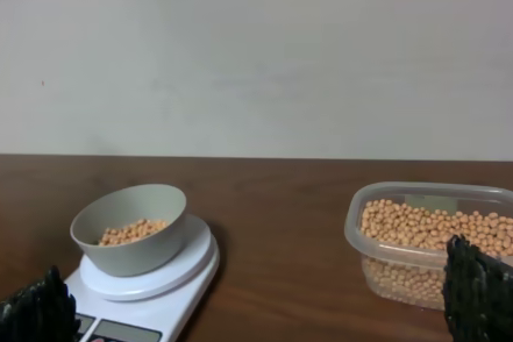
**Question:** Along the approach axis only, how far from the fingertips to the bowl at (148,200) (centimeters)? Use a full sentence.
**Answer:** The gripper's remaining advance to be level with the bowl at (148,200) is 31.2 cm.

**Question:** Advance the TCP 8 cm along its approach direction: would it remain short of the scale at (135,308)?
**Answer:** yes

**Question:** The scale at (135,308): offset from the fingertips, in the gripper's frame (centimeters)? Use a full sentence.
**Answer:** The hand-frame displacement from the fingertips to the scale at (135,308) is 10.2 cm to the left, 20.4 cm down and 18.7 cm forward.

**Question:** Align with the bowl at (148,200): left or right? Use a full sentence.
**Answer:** The lateral correction needed for the bowl at (148,200) is to the left.

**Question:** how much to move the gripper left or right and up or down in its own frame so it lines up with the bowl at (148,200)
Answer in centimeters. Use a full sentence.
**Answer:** The alignment correction needed for the bowl at (148,200) in the gripper's frame is 11.6 cm to the left and 16.2 cm down.

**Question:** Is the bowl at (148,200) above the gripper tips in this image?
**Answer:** Yes.

